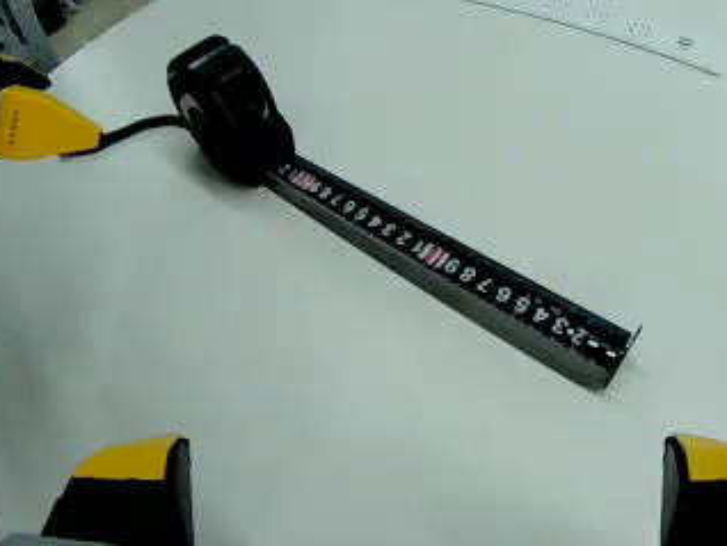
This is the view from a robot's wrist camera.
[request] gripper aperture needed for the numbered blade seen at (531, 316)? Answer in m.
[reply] approx. 0.028 meters
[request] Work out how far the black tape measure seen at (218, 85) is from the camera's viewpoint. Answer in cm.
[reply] approx. 25.6 centimeters
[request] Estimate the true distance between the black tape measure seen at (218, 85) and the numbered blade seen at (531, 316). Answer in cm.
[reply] approx. 21.2 centimeters
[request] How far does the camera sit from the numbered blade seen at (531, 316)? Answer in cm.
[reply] approx. 20.7 centimeters
